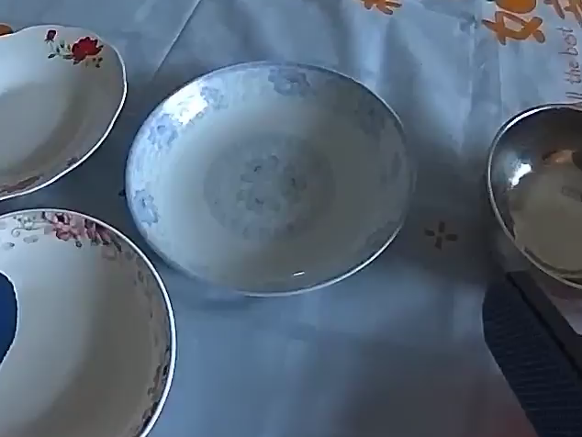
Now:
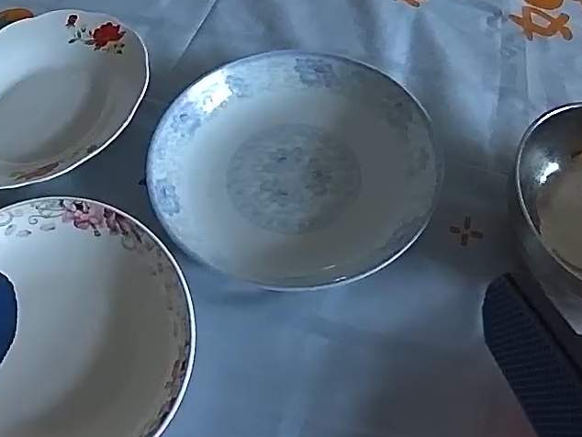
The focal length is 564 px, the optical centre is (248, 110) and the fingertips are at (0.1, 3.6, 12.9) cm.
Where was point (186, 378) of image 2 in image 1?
[168, 384]
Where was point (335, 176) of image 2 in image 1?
[310, 184]
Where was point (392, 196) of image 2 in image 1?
[366, 202]
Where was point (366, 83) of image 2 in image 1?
[340, 91]
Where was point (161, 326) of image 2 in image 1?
[142, 333]
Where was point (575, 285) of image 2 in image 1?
[550, 284]
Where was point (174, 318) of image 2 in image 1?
[155, 325]
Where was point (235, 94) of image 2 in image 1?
[211, 105]
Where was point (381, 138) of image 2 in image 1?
[355, 145]
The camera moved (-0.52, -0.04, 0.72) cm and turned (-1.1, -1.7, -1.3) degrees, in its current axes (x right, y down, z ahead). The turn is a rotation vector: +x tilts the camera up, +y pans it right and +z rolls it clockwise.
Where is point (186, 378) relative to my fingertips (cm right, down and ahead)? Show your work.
Same point in image 1: (168, 384)
Lens distortion: too large to triangulate
Depth ≈ 24.7 cm
Right of the camera ≈ -2.9 cm
Down from the camera ≈ 12.8 cm
From the fingertips = (right, down, depth) - fingertips = (-2.9, 12.8, 24.7) - (0.1, 3.6, 12.9) = (-3.0, 9.2, 11.8) cm
Between the fingers? no
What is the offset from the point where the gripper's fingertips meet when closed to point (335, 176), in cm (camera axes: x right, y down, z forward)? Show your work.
Same point in image 1: (310, 184)
Lens distortion: small
Without the rotation = (310, 184) rotated by (1.1, 1.7, 1.3) degrees = (325, 175)
Disparity in x = 325 - 335 = -10 px
Pixels from centre = 325 - 248 = 77 px
Depth = (focal length · move right - pixels from centre · move ahead) / disparity = (564 · (-0.52) - 77 · 0.72) / (-10) = (-293.28 - 55.44) / (-10) = -348.72 / (-10) = 34.9 cm
Right of the camera = (x - centre x) · depth / focal length = (335 - 248) · 34.9 / 564 = 5.4 cm
Down from the camera = (y - centre y) · depth / focal length = (176 - 110) · 34.9 / 564 = 4.1 cm
From the fingertips = (right, down, depth) - fingertips = (5.4, 4.1, 34.9) - (0.1, 3.6, 12.9) = (5.3, 0.5, 22.0) cm
Between the fingers? no
